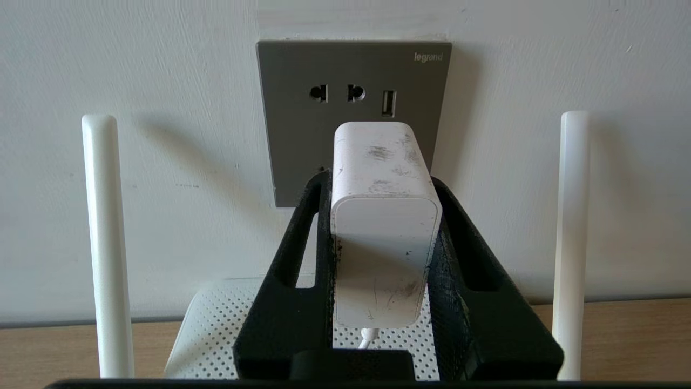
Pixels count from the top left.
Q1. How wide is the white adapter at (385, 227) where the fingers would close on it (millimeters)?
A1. 29 mm

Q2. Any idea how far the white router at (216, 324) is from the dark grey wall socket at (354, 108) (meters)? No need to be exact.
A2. 0.15 m

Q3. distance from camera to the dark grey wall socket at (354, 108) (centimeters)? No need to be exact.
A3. 17 cm

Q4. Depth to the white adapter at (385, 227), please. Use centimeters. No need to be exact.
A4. 9 cm

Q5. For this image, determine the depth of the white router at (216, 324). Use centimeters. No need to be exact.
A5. 22 cm

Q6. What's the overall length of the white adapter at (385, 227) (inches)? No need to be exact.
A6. 3 in

